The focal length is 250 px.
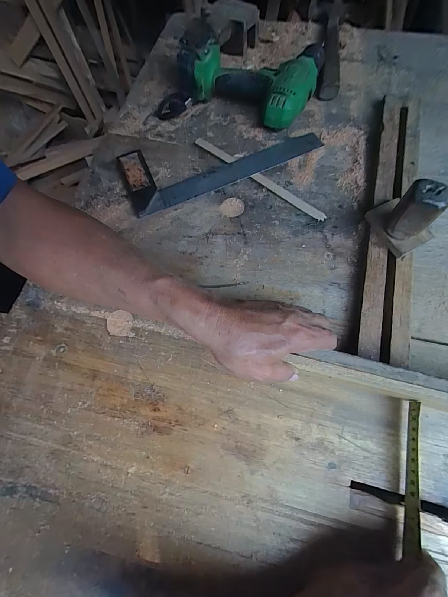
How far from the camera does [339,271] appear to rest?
33.3cm

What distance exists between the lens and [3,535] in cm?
24.3

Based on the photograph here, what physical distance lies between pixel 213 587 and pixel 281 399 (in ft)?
0.598

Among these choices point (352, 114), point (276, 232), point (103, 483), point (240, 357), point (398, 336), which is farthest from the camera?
point (352, 114)

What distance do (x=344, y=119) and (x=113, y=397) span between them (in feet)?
1.778

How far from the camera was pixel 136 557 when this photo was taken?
0.756 ft

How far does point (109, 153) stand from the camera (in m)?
0.450

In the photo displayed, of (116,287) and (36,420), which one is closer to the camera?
(116,287)

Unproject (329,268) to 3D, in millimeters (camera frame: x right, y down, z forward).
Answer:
(140, -37, 336)

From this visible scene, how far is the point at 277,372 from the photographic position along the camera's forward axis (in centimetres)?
23.0

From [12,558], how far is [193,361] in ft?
0.845

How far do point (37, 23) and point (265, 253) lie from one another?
6.723ft

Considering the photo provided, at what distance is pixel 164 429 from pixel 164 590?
0.456 feet

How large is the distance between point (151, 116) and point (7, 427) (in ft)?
1.717

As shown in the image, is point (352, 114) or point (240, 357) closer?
point (240, 357)

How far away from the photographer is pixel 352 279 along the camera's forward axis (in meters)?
0.328

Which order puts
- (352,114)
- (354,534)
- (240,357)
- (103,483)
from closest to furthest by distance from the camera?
(240,357) < (354,534) < (103,483) < (352,114)

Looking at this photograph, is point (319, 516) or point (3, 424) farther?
point (3, 424)

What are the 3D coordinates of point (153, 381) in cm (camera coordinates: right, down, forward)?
(-8.3, 9.9, 29.3)

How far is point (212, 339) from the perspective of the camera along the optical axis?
21.1cm

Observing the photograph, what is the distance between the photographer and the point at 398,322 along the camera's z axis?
0.943 feet

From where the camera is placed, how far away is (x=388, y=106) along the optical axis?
0.420 m

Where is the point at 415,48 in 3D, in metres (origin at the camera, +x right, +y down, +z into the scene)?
(0.356, -0.460, 0.496)
